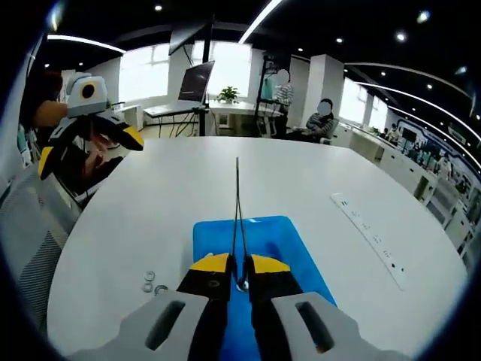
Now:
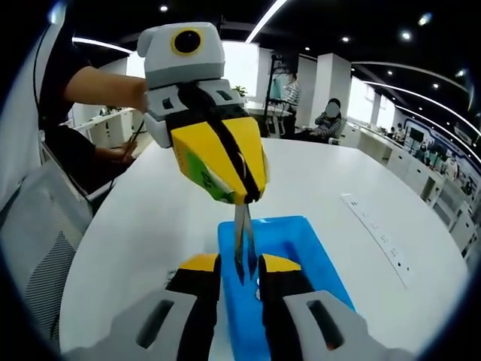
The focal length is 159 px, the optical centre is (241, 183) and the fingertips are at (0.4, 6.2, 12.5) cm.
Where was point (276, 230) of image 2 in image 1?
[258, 230]
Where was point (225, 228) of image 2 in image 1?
[203, 227]
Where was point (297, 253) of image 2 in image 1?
[280, 254]
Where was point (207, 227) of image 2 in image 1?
[186, 227]
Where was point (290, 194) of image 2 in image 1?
[276, 193]
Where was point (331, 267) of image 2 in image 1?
[315, 269]
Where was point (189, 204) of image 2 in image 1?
[171, 204]
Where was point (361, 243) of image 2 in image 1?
[351, 243]
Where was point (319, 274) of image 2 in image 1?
[304, 276]
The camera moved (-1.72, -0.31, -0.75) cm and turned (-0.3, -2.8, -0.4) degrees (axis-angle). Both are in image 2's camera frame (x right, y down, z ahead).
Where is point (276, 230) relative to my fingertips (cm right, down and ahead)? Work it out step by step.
Same point in image 1: (258, 230)
Lens distortion: too large to triangulate
Depth ≈ 21.0 cm
Right of the camera ≈ 4.9 cm
Down from the camera ≈ 6.5 cm
Offset = (right, down, depth) - fingertips = (4.9, 6.5, 21.0) - (0.4, 6.2, 12.5) = (4.5, 0.3, 8.5) cm
Would the fingertips close on that exact spot? no
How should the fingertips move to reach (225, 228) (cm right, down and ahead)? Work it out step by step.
Same point in image 1: (203, 227)
Lens distortion: too large to triangulate
Depth ≈ 18.5 cm
Right of the camera ≈ -1.9 cm
Down from the camera ≈ 5.4 cm
Offset = (right, down, depth) - fingertips = (-1.9, 5.4, 18.5) - (0.4, 6.2, 12.5) = (-2.3, -0.8, 6.0) cm
Would the fingertips close on that exact spot? no
